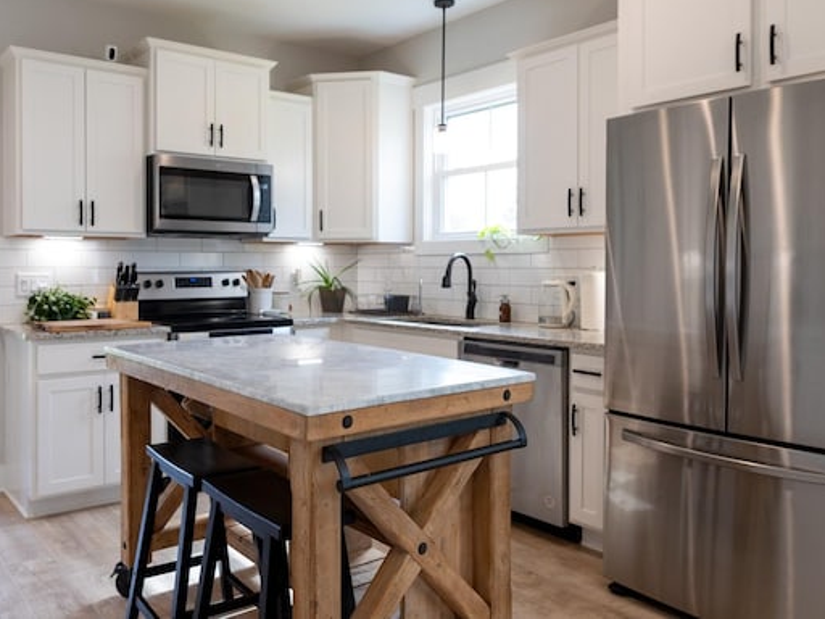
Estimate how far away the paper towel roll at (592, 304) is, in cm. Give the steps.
Opposite edges: (591, 270), (591, 330)
Actual size ≈ 29.7 cm
Size in pixels = 330 - 270 = 60 px
Focal length ≈ 700 px
Distance from the camera = focal length × actual size / size in pixels = 700 × 29.7 / 60 = 346.5 cm
